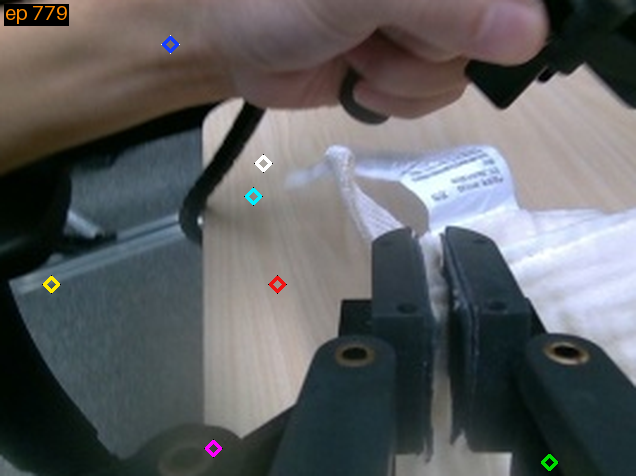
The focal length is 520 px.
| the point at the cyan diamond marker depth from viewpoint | 30.5 cm |
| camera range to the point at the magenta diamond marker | 5.9 cm |
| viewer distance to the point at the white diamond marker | 32.5 cm |
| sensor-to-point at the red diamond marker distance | 25.5 cm |
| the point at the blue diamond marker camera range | 19.0 cm |
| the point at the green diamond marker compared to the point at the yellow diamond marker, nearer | The point at the green diamond marker |
